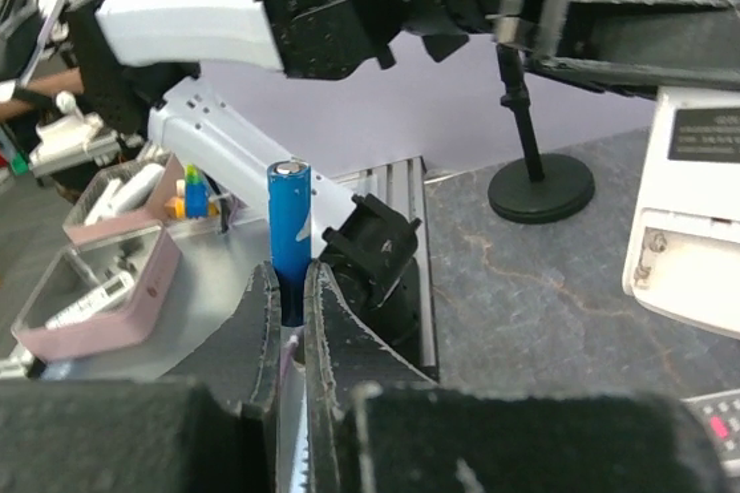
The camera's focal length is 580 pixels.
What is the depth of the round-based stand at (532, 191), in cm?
60.7
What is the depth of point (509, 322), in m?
0.537
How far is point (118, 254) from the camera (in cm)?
86.0
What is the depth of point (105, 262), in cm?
87.1
